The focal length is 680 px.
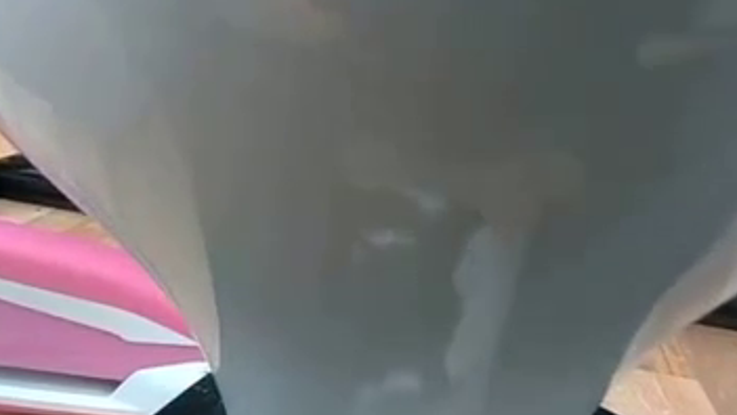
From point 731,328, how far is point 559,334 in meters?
0.429

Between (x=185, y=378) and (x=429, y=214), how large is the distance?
21.1cm

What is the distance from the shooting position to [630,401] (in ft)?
1.087

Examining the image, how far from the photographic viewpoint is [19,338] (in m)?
0.240

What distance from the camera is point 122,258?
0.803 ft

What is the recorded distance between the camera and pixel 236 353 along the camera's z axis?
67 millimetres

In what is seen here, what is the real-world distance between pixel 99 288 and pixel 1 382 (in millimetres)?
61

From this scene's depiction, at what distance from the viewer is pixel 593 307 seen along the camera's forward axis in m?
0.063

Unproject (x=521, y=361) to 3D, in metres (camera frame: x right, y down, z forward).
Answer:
(0.014, 0.014, 0.064)

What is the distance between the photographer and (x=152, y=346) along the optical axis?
24.2 centimetres

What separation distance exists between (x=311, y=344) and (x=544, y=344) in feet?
0.070

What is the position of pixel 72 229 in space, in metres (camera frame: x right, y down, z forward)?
(-0.211, 0.015, 0.465)

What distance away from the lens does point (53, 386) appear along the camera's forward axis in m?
0.245

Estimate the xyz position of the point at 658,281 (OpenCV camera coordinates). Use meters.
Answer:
(0.025, 0.007, 0.063)

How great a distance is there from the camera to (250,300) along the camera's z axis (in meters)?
0.063

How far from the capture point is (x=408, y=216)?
0.186 feet
